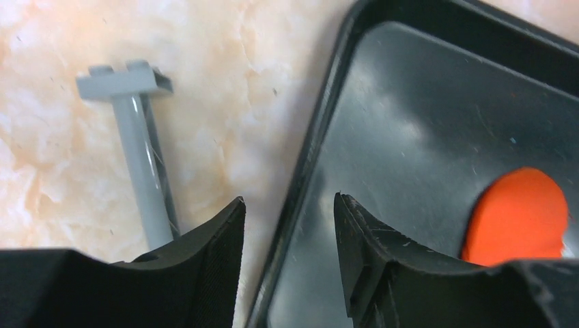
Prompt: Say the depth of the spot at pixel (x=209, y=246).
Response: about 8.3cm

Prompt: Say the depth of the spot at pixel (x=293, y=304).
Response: about 18.7cm

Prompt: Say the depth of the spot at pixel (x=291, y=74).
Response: about 16.5cm

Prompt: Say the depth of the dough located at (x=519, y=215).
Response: about 19.4cm

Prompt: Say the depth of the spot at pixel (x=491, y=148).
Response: about 18.9cm

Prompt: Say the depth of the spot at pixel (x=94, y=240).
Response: about 16.4cm

